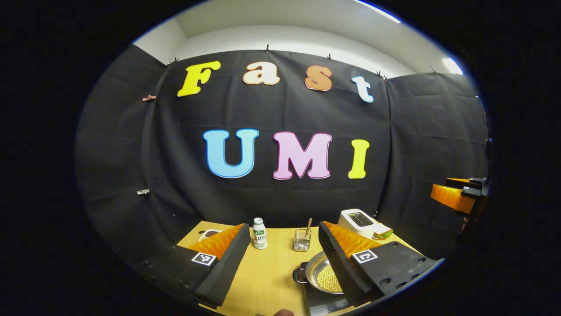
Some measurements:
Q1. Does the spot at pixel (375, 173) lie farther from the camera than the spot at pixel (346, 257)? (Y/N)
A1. Y.

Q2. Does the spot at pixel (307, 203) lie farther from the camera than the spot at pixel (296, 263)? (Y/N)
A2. Y.

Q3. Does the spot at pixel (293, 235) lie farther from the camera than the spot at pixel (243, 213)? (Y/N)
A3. N.

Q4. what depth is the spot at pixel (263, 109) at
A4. About 75.4 centimeters.

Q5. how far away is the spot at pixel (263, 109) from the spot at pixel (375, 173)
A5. About 92.9 centimeters.

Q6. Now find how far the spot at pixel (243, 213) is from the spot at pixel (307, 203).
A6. About 41.3 centimeters.

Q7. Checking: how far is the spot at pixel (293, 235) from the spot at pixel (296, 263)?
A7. About 23.0 centimeters.

